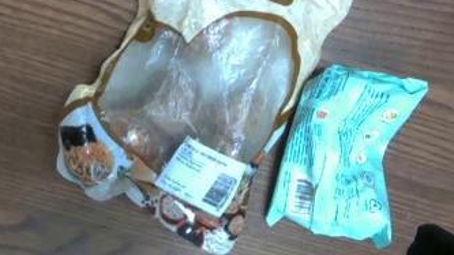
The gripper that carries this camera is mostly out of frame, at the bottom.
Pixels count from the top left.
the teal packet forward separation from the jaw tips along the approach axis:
173 millimetres.
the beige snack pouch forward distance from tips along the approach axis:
187 millimetres.
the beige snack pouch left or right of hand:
Right.
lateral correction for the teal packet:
Right.
